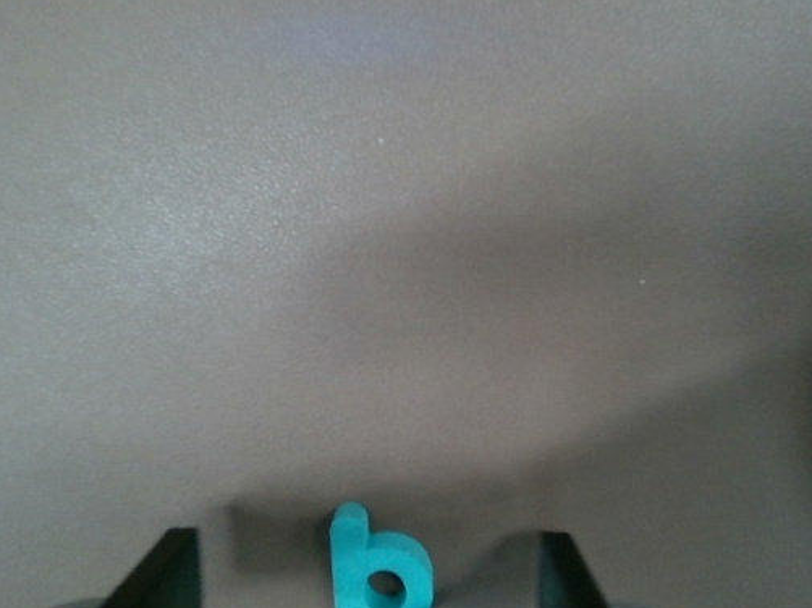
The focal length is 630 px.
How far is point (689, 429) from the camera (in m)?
0.15
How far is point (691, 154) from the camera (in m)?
0.14
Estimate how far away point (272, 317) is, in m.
0.15
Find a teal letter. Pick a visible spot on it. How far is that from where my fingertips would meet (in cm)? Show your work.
Where the fingertips would meet: pixel (375, 550), depth ≈ 16.4 cm
Teal letter: pixel (359, 553), depth ≈ 15.0 cm
Forward = object depth - fingertip depth = 15.0 - 16.4 = -1.4 cm
Right of the fingertips ≈ -0.3 cm
Down from the fingertips ≈ -0.4 cm
Distance = √(forward² + right² + down²) = √((-1.4)² + (-0.3)² + (-0.4)²) = 1.5 cm
